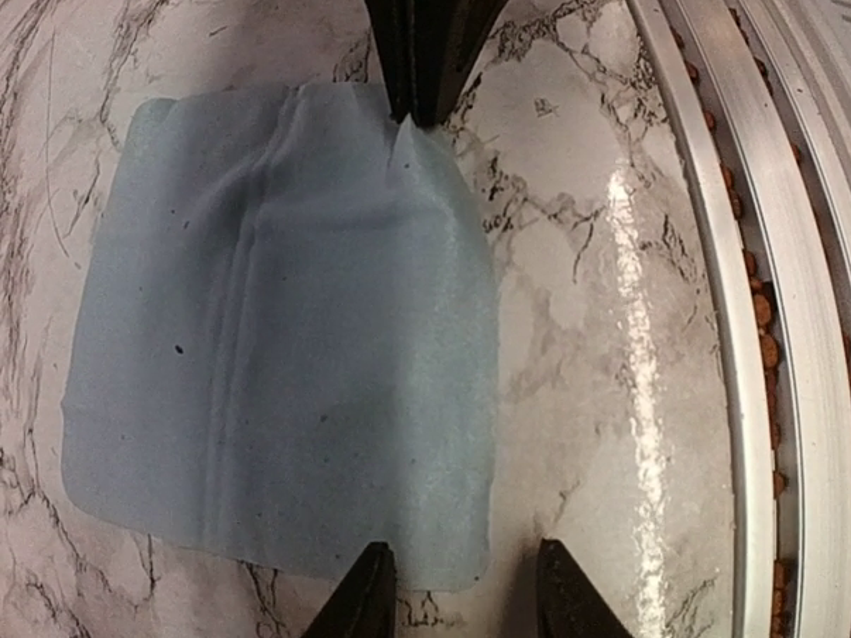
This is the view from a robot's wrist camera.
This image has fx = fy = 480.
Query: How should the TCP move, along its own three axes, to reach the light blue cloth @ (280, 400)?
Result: 4.5 cm to the left, 2.3 cm up and 2.8 cm forward in the hand's frame.
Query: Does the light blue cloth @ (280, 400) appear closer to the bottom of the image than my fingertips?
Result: No.
